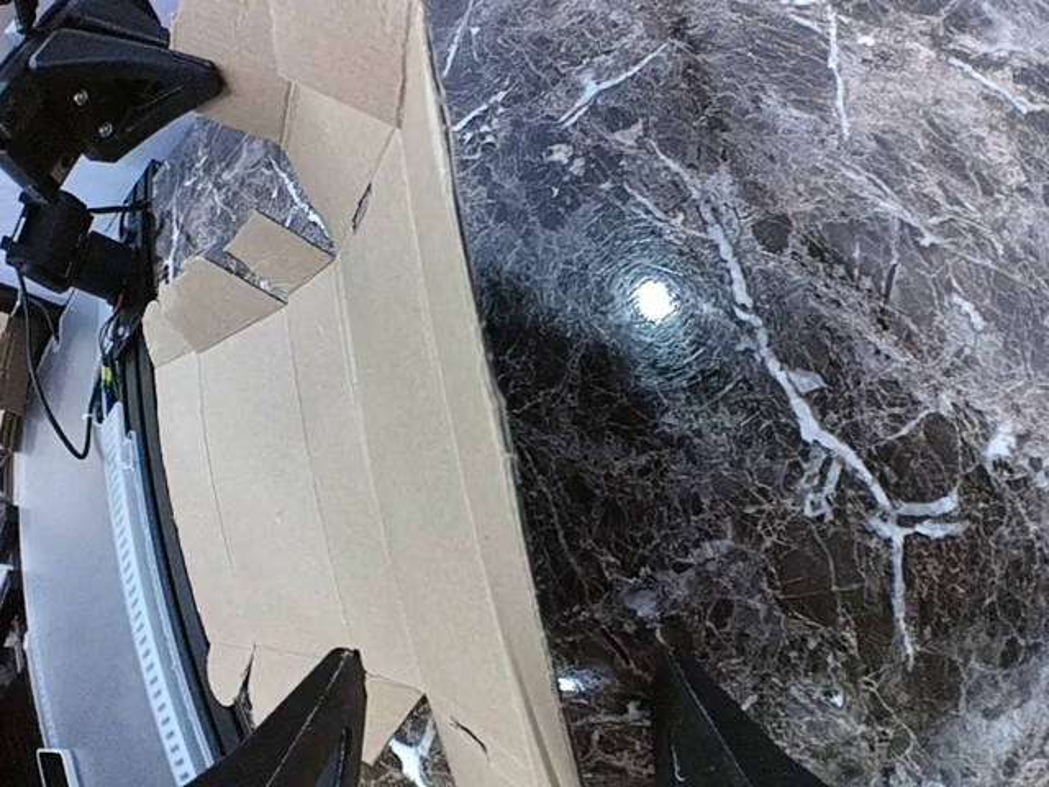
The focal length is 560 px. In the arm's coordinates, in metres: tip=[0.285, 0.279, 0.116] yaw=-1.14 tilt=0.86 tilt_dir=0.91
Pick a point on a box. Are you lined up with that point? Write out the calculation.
Box: at (340, 463)
Spot straight below the gripper: (654, 618)
Offset right in the image ≈ -0.116 m
Offset up in the image ≈ 0.060 m
Image right, in the arm's axes = (cos(yaw), sin(yaw)) = (cos(-1.14), sin(-1.14)) = (0.418, -0.909)
Image up, in the arm's axes = (-sin(yaw), cos(yaw)) = (0.909, 0.418)
Move = offset right × image right + offset up × image up = -0.116 × (0.418, -0.909) + 0.060 × (0.909, 0.418) = (0.006, 0.131) m
Goal = tip + move = (0.285, 0.279) + (0.006, 0.131) = (0.291, 0.410) m
Length of the move = √(0.006² + 0.131²) = 0.131 m
Lined up (within 0.02 m)? 0.131 ≥ 0.02, so no
